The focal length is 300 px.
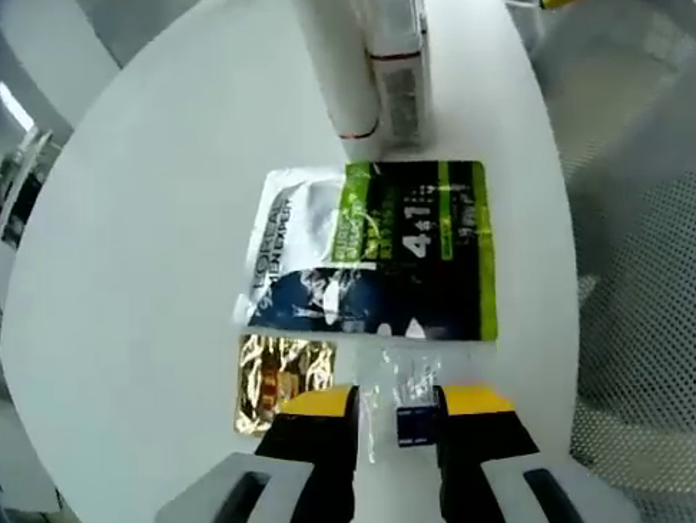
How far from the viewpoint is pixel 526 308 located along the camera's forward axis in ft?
0.476

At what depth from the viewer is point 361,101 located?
155mm

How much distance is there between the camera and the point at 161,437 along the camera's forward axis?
167 mm

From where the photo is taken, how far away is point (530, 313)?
5.65 inches

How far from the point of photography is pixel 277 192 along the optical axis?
217 millimetres

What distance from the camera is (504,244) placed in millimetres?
162

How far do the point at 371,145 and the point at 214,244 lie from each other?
0.136m

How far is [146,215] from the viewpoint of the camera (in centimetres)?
25.8

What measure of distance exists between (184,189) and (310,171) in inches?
5.26

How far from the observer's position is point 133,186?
11.40 inches

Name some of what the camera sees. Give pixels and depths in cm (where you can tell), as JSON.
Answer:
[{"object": "green-and-black pouch", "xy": [423, 248], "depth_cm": 17.1}, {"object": "silver-blue pouch", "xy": [295, 257], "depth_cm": 19.0}, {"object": "clear sachet", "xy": [408, 373]}, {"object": "tall white tube", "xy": [322, 19], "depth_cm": 10.4}, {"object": "gold sachet", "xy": [284, 380], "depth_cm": 16.4}, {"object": "white table", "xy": [145, 191], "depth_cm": 27.6}]

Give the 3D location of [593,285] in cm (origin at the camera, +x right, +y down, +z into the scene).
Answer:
(14.9, 1.6, 14.1)

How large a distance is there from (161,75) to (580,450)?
787mm

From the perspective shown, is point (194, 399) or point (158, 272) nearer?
point (194, 399)

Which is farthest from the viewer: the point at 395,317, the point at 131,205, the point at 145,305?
the point at 131,205

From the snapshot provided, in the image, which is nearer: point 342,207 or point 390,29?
point 390,29

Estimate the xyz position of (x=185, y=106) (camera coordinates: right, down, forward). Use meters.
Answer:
(-0.228, -0.204, 0.330)

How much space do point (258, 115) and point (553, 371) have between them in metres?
0.317
